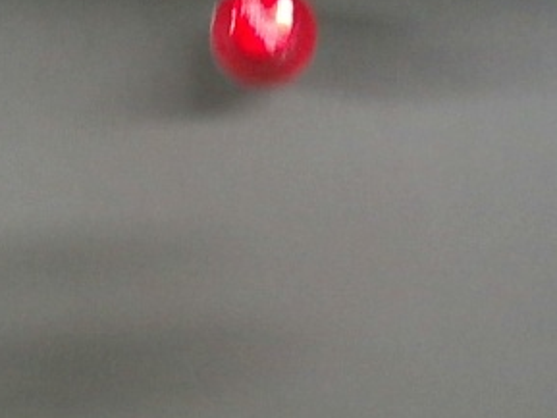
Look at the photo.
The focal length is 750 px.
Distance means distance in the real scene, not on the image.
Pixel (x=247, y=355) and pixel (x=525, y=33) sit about two hundred seventy-four millimetres from each other.
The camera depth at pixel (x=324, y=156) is four hundred seventy-six millimetres.
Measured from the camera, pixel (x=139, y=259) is four hundred eighty-three millimetres away.
